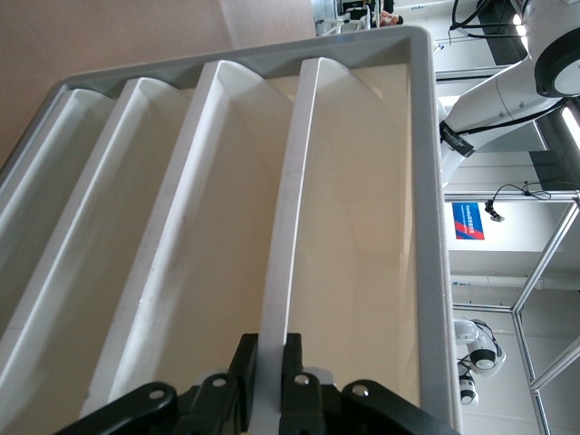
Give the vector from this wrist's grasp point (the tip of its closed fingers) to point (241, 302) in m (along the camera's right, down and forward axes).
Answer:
(-0.020, -0.015, 0.041)

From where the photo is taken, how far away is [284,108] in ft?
0.78

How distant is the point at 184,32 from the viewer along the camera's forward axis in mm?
469

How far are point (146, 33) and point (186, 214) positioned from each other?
31.0 centimetres

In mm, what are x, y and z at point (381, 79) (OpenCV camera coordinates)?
(56, -89, 218)

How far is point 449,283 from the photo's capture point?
0.14 meters

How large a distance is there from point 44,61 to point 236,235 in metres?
0.22

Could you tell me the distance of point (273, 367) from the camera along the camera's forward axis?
0.14m

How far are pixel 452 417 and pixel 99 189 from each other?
21.9 centimetres

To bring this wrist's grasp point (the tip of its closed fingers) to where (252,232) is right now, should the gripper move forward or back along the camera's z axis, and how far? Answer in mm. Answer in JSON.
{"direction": "forward", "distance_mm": 58}

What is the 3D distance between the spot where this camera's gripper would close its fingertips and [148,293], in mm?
65

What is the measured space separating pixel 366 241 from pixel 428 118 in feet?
0.41

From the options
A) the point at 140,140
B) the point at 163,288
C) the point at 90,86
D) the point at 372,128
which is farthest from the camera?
the point at 90,86

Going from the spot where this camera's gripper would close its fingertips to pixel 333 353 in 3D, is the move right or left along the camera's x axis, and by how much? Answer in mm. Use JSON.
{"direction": "right", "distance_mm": 40}

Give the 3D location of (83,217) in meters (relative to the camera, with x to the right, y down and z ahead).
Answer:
(-0.125, -0.003, 0.209)

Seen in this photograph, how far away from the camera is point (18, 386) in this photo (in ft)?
0.57

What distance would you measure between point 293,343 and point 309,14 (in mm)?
1293

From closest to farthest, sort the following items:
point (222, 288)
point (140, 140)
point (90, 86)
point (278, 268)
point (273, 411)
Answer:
point (273, 411) < point (278, 268) < point (222, 288) < point (140, 140) < point (90, 86)

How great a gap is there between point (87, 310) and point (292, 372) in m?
0.14

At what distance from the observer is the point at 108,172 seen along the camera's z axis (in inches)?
8.82

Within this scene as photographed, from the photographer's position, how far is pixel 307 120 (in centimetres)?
18.9

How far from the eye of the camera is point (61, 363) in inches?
7.35

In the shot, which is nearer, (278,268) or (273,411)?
(273,411)

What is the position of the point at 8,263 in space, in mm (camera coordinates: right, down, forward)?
(-181, 27, 222)

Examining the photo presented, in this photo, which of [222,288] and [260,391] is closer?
[260,391]

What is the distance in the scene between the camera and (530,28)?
618 millimetres

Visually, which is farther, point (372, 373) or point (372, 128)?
point (372, 373)
